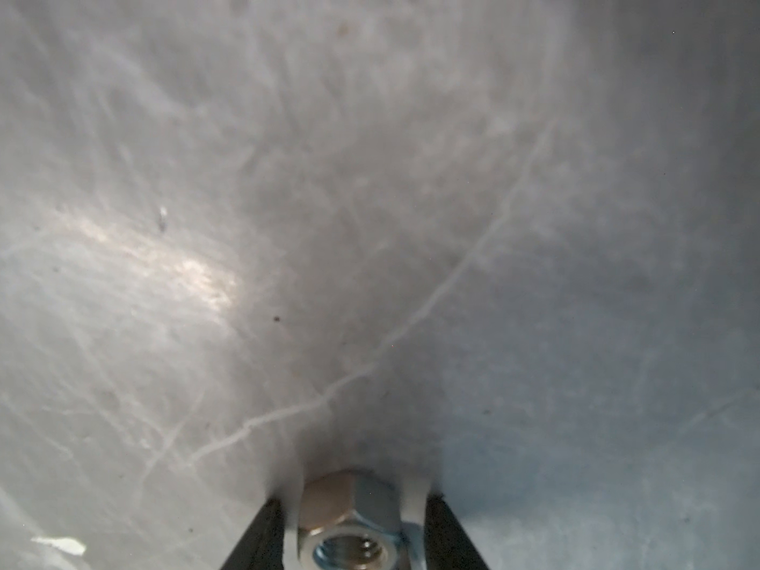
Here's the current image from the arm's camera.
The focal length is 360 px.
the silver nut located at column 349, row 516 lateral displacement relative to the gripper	Left by 2mm
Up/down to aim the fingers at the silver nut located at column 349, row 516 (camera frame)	Up
